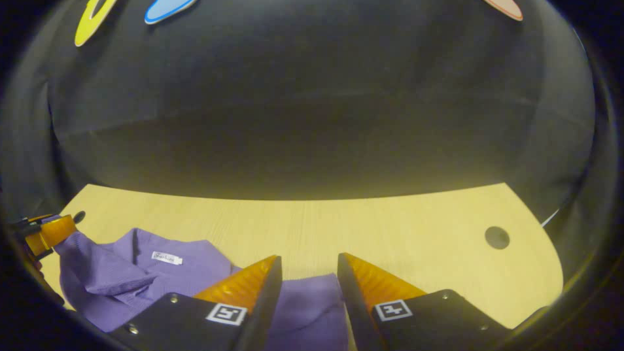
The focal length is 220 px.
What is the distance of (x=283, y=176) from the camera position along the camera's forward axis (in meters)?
0.318

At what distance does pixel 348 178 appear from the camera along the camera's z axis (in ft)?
1.047

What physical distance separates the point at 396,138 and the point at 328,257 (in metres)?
0.204

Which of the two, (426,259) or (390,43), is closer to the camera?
(390,43)

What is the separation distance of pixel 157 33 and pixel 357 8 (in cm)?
27.9

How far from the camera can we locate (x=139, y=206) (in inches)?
12.82

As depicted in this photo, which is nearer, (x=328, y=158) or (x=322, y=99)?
(x=322, y=99)

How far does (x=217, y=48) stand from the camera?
0.644ft

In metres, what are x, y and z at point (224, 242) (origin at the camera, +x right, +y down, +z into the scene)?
(-0.127, 0.113, 0.273)

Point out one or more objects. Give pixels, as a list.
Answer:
- purple garment [116,277]

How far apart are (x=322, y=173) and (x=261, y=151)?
0.317ft

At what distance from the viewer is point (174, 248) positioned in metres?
0.246

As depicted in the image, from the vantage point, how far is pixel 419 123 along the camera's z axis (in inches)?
10.02

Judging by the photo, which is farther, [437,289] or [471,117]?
[471,117]

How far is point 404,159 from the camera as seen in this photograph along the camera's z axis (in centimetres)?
29.3

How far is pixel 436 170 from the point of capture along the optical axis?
12.08 inches

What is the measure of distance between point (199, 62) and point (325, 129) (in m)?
0.201

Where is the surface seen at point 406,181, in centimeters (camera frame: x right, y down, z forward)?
(15.6, 1.3, 32.2)
